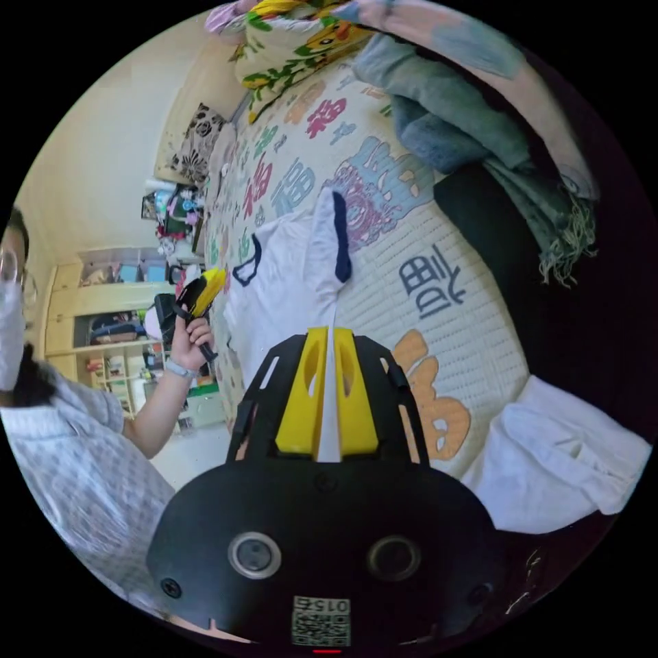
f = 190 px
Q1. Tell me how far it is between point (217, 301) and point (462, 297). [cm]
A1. 94.6

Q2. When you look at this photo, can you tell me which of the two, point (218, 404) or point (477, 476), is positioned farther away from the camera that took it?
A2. point (218, 404)

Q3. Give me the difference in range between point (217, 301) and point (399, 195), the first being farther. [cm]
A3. 63.5

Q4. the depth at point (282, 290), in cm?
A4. 37.5

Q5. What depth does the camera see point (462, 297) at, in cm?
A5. 16.2

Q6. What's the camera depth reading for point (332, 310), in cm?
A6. 28.0

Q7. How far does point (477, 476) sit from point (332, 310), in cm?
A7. 27.7

